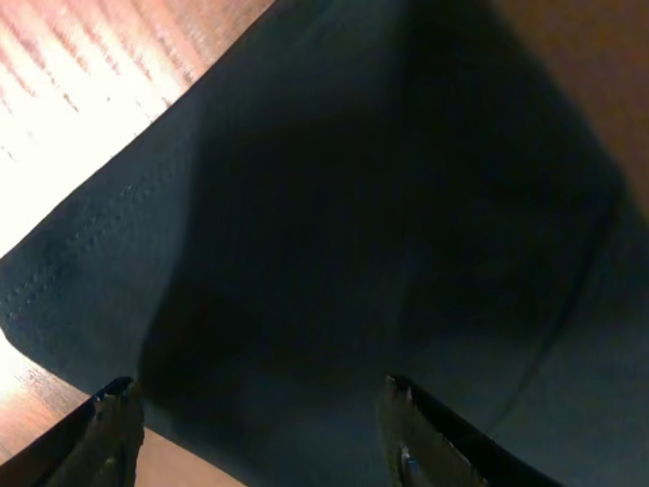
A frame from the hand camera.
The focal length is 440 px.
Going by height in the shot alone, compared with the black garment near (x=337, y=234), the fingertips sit lower.
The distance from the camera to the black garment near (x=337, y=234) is 11.5 cm.
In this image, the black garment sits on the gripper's right.
